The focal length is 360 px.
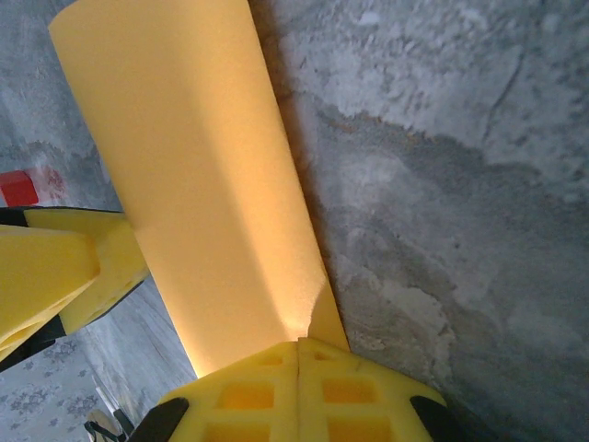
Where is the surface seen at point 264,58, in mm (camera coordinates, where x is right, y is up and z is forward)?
(-6, 33, 72)

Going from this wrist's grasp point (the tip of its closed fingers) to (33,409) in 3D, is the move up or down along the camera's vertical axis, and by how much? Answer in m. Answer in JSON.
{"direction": "down", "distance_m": 0.285}

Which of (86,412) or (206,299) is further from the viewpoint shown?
(86,412)

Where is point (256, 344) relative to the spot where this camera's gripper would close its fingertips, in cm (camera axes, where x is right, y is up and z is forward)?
(-1.3, -0.2, 1.5)

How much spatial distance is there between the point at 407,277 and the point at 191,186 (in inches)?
2.51

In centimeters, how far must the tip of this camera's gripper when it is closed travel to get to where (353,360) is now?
2.0

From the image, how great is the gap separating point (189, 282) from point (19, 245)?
5.0 cm

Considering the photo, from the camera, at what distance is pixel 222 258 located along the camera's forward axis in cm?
10.2

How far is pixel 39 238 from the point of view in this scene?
0.103 metres

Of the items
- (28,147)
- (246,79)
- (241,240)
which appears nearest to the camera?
(246,79)

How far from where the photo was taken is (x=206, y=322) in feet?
0.420

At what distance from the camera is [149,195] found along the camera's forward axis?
121 millimetres

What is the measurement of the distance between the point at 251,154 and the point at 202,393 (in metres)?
0.048

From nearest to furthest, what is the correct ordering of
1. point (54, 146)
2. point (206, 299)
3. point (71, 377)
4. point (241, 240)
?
point (241, 240) < point (206, 299) < point (54, 146) < point (71, 377)

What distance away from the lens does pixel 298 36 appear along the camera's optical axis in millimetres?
64

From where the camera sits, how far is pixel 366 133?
6.0 cm

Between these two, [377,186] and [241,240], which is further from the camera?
[241,240]

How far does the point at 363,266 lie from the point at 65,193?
28.9cm

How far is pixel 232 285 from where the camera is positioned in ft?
0.342

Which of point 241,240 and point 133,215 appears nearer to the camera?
point 241,240

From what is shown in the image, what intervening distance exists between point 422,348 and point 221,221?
5.7 centimetres

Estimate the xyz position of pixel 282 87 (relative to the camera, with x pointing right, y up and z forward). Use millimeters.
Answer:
(-3, 26, 70)

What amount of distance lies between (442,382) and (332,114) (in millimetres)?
52

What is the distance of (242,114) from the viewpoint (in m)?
0.075

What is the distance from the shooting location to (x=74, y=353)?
2.113ft

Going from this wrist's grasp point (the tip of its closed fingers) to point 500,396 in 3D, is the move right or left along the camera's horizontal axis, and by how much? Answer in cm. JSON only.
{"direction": "right", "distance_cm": 3.1}

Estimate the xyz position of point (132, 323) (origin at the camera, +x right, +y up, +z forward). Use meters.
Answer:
(-0.114, -0.071, 0.249)
